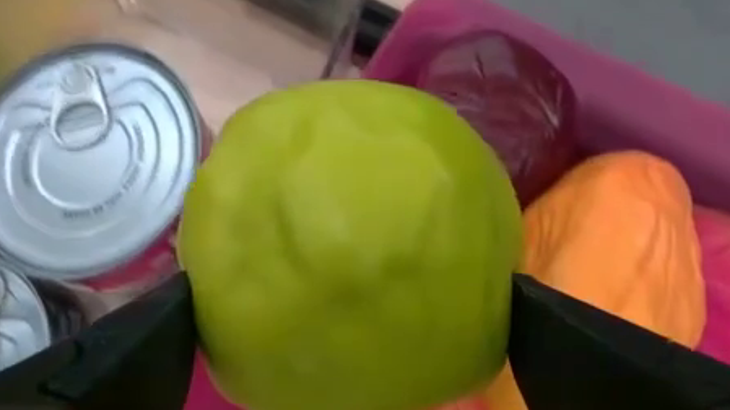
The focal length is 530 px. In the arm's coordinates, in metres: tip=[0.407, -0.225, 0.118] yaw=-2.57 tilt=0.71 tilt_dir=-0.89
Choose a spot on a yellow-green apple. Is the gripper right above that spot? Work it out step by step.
Yellow-green apple: at (348, 249)
Spot straight below the gripper: (351, 293)
Gap right in the picture: about -0.001 m
Gap up in the picture: about 0.003 m
Picture right, in the arm's axes = (cos(yaw), sin(yaw)) = (cos(-2.57), sin(-2.57)) = (-0.841, -0.541)
Picture up, in the arm's axes = (-sin(yaw), cos(yaw)) = (0.541, -0.841)
Move = gap right * picture right + gap up * picture up = -0.001 * (-0.841, -0.541) + 0.003 * (0.541, -0.841) = (0.002, -0.002) m
New position = tip + move = (0.407, -0.225) + (0.002, -0.002) = (0.409, -0.227) m
Length of the move = sqrt(0.002^2 + (-0.002)^2) = 0.003 m
Lined up (within 0.02 m)? 0.003 < 0.02, so yes
